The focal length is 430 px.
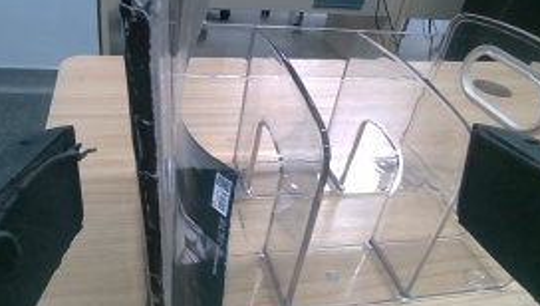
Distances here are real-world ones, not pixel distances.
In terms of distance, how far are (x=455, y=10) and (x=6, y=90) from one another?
1807 millimetres

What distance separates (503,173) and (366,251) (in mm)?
239

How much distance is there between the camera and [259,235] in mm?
310

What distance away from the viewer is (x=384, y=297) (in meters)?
0.289

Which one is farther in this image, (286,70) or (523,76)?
(523,76)

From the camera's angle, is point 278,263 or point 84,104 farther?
point 84,104

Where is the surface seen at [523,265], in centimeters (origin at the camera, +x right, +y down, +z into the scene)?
(4.5, 2.0, 8.5)

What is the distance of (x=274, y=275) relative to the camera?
0.936 feet

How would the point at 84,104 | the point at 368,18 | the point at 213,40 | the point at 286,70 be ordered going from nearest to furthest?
the point at 286,70 < the point at 84,104 < the point at 368,18 < the point at 213,40

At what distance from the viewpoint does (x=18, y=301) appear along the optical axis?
0.219 ft

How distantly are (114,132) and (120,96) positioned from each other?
2.57 inches

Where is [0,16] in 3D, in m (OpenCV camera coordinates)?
(-0.910, -0.458, 1.332)

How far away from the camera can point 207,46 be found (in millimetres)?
1959

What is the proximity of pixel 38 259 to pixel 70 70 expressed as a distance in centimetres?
43.2

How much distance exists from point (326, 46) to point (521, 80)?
0.423 feet

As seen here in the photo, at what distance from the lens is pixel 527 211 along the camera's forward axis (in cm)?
8.3

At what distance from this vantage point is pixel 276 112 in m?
0.264

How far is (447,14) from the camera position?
72.70 inches

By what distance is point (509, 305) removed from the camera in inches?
12.00

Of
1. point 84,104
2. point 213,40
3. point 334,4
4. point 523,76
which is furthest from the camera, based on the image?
point 213,40

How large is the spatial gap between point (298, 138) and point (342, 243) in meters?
0.115

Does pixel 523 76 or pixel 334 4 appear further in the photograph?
pixel 334 4

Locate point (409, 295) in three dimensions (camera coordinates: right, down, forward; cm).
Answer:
(8.8, 9.0, 29.3)
